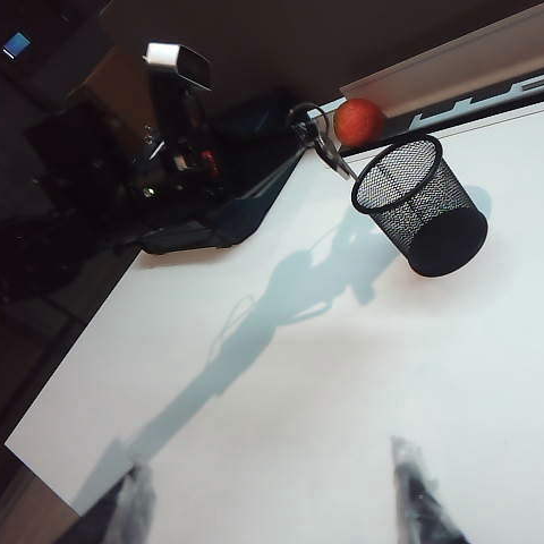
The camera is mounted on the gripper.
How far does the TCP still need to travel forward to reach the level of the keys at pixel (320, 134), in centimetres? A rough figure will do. 34 centimetres
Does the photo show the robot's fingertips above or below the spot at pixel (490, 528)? above
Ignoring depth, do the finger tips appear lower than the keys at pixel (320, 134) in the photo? yes
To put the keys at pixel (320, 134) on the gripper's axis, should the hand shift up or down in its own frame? down
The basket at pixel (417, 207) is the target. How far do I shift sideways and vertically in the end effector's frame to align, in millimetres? 84 millimetres right / 100 millimetres down
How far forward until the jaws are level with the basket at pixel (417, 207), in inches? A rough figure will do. 13 inches
